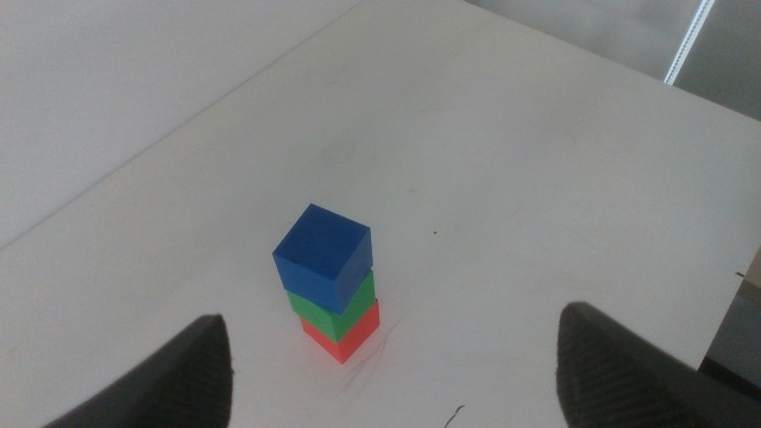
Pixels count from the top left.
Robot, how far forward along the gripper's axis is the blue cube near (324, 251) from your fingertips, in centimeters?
24.3 centimeters.
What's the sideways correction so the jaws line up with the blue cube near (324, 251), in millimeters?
Left 44 millimeters.
